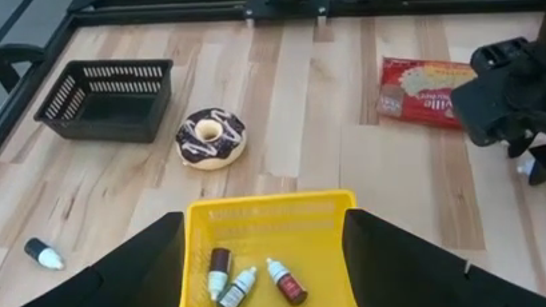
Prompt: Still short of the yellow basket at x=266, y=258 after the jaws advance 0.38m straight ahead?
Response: No

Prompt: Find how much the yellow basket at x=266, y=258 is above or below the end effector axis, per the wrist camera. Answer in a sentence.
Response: Looking through the wrist camera, the vertical separation between the gripper's forward line and the yellow basket at x=266, y=258 is 0.185m down.

